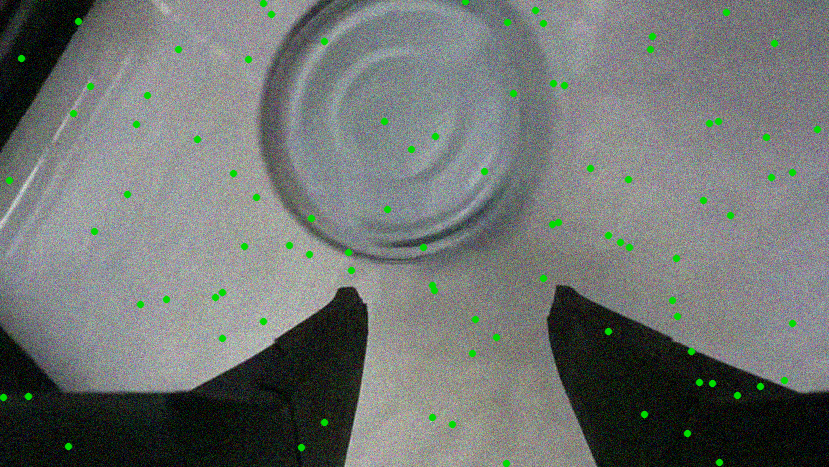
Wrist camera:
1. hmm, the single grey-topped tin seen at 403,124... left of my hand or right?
Measured against the claw, the single grey-topped tin seen at 403,124 lies left.
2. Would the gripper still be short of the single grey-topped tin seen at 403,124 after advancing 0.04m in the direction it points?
yes
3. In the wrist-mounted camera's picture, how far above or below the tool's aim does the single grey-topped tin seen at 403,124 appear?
The up/down offset of the single grey-topped tin seen at 403,124 from the tool axis, in the gripper's own frame, is 0.042m up.
